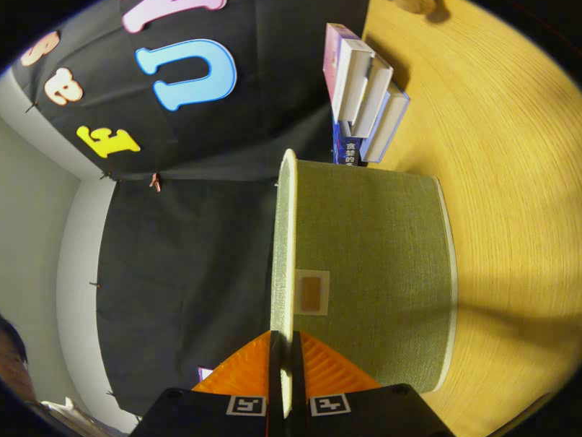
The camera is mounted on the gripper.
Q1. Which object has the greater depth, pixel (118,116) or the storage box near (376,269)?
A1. pixel (118,116)

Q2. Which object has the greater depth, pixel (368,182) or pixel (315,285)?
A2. pixel (368,182)

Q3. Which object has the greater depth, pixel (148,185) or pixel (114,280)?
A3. pixel (148,185)

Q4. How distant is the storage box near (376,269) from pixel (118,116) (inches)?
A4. 43.0

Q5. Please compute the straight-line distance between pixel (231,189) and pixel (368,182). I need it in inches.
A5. 41.6

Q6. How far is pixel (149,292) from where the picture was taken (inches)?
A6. 40.6

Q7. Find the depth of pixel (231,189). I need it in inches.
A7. 46.8

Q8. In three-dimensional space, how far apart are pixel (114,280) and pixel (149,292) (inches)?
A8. 11.2

